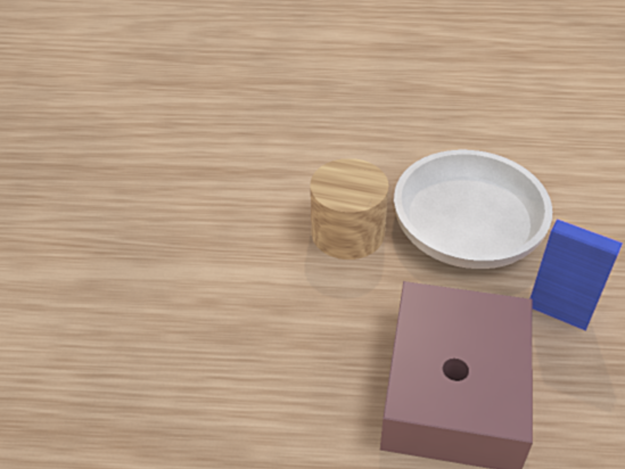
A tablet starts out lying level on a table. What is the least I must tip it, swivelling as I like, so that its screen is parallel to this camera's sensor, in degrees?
around 43°
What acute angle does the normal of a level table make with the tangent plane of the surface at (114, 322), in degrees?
around 90°
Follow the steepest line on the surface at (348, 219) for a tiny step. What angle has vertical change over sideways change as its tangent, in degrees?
around 90°
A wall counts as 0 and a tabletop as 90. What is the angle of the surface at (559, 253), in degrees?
around 0°
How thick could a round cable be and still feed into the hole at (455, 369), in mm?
around 11 millimeters
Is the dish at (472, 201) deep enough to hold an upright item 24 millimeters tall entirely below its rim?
no
